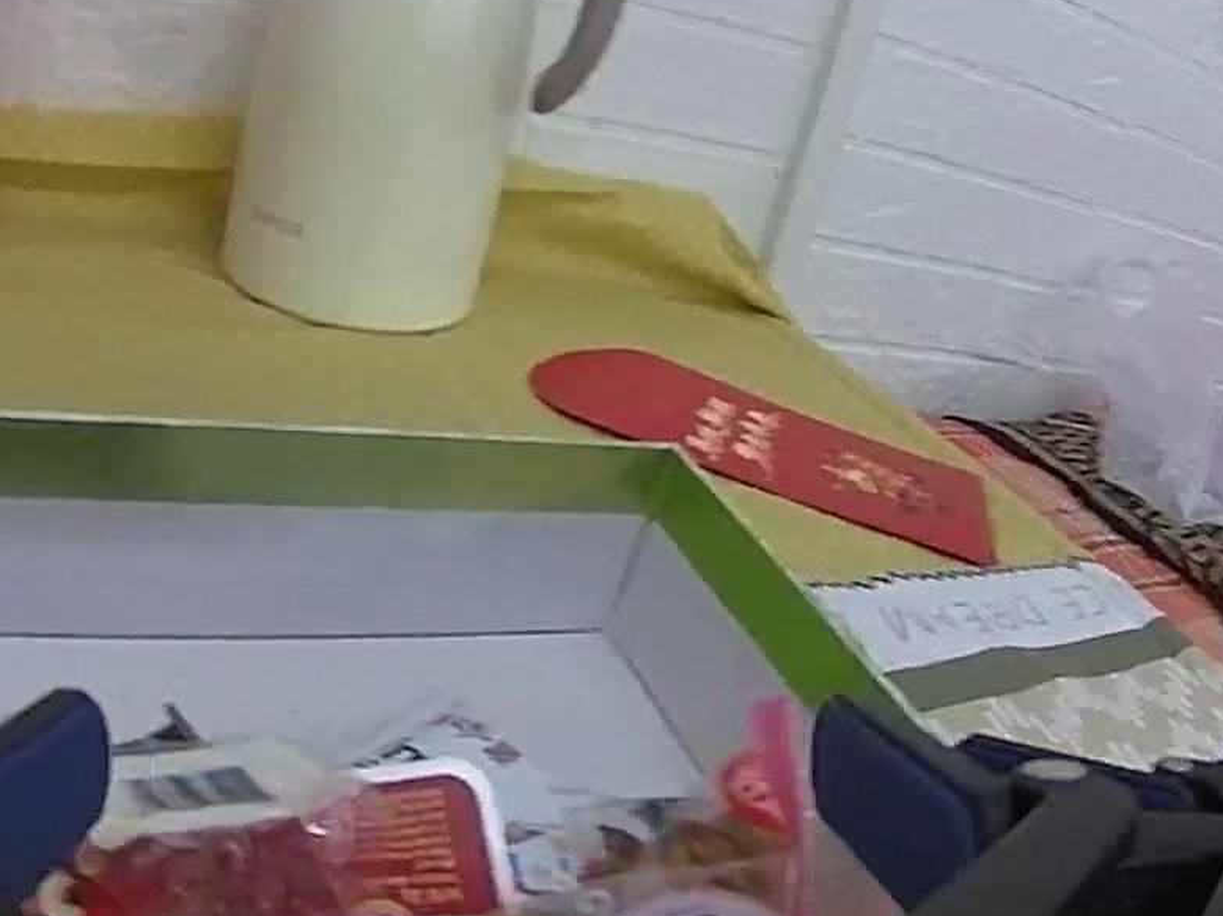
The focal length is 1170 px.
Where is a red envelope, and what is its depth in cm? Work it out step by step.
Pixel: (767, 453)
Opposite edges: (542, 361), (991, 529)
Apparent size = sqrt((991 - 542)**2 + (529 - 361)**2) = 479 px
Actual size ~ 23.1 cm
Depth = focal length * actual size / apparent size = 1170 * 23.1 / 479 = 56.4 cm
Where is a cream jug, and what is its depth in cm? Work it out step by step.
Pixel: (406, 68)
Opposite edges: (268, 18), (571, 98)
Apparent size = sqrt((571 - 268)**2 + (98 - 18)**2) = 313 px
Actual size ~ 14.7 cm
Depth = focal length * actual size / apparent size = 1170 * 14.7 / 313 = 54.9 cm
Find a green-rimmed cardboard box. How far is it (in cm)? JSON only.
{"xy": [170, 448], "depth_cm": 28.6}
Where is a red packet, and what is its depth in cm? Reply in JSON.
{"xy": [437, 853], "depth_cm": 21.1}
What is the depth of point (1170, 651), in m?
0.44
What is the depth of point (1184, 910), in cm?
8.3
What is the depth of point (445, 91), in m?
0.52
